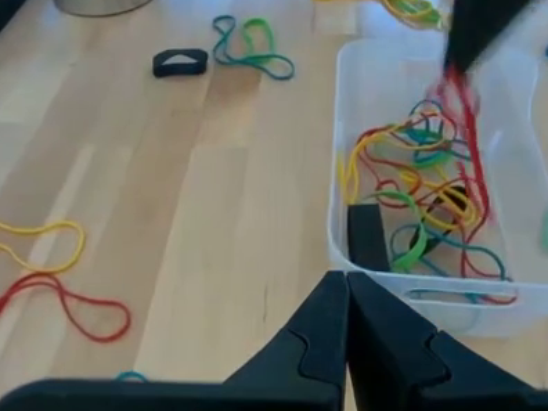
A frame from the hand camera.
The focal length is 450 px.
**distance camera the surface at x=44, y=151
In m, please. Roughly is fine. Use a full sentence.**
From the viewpoint of this photo, the surface at x=44, y=151 is 0.38 m away.

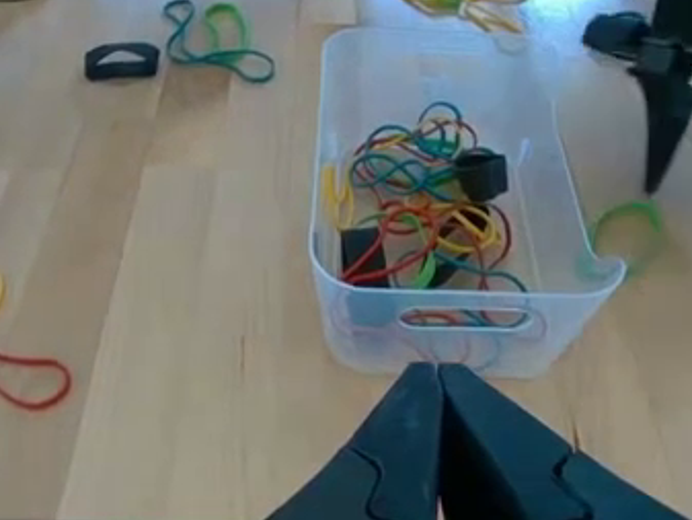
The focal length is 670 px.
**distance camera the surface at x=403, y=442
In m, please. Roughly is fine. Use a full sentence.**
From the viewpoint of this photo, the surface at x=403, y=442 is 0.08 m away.

